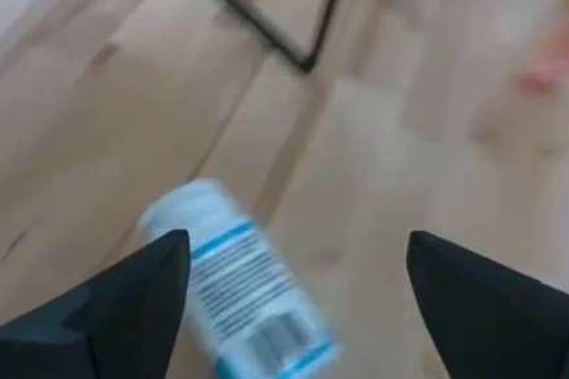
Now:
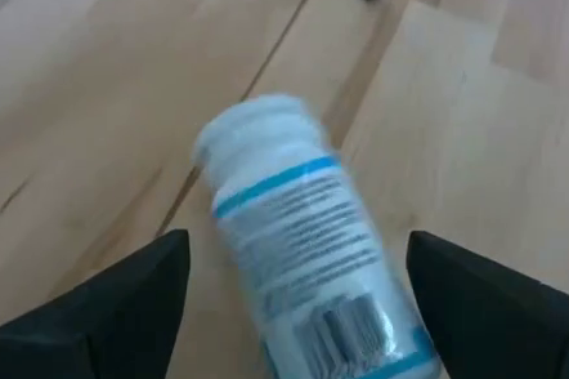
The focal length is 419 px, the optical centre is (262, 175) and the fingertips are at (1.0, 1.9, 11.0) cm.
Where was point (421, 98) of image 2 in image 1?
[343, 158]
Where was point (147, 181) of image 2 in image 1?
[121, 236]
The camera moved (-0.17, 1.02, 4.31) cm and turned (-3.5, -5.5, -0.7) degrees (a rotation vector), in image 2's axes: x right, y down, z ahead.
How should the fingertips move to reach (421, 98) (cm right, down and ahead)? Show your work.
Same point in image 1: (343, 158)
Lens distortion: small
With the camera's turn undone = (343, 158) rotated by (3.5, 5.5, 0.7) degrees = (386, 133)
Parallax in x = 386 - 421 = -35 px
Pixels from centre = 386 - 262 = 124 px
Depth = (focal length * move right - pixels from centre * move ahead) / parallax = (419 * (-0.17) - 124 * 4.31) / (-35) = (-71.23 - 534.44) / (-35) = -605.67 / (-35) = 17.3 cm
Right of the camera = (x - centre x) * depth / focal length = (421 - 262) * 17.3 / 419 = 6.6 cm
Down from the camera = (y - centre y) * depth / focal length = (98 - 175) * 17.3 / 419 = -3.2 cm
From the fingertips = (right, down, depth) - fingertips = (6.6, -3.2, 17.3) - (1.0, 1.9, 11.0) = (5.6, -5.1, 6.3) cm
Is that point where the fingertips would close? no
